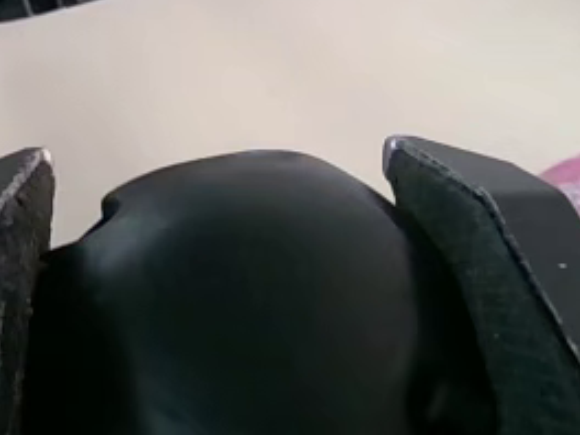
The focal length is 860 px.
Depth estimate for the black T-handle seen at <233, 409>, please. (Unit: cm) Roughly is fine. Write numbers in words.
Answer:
Seven centimetres
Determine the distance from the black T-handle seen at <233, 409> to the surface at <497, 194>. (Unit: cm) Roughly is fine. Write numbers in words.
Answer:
Three centimetres
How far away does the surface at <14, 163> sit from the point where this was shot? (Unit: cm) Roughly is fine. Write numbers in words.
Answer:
Nine centimetres
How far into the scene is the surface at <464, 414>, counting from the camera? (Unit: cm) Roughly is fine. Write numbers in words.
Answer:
Eight centimetres
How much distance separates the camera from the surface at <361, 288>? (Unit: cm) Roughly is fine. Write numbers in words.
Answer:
Eight centimetres
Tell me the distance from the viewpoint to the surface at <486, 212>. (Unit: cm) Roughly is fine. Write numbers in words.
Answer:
Eight centimetres
